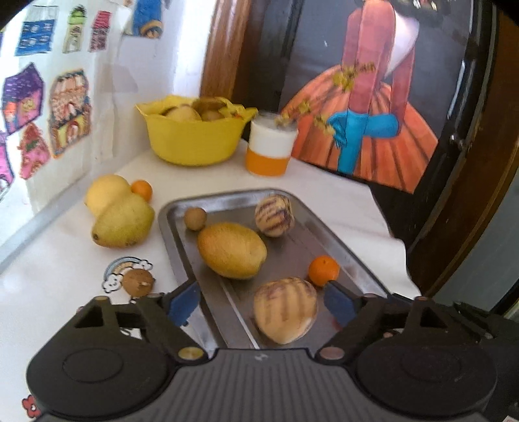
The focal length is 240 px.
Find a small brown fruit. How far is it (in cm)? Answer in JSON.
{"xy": [195, 218], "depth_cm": 27.3}
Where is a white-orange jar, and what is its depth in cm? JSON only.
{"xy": [271, 148], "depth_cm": 38.8}
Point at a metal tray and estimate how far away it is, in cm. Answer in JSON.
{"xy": [328, 227], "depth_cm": 31.6}
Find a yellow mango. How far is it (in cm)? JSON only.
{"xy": [231, 250], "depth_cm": 20.8}
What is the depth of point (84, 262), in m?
0.202
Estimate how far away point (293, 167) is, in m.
0.493
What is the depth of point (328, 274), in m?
0.239
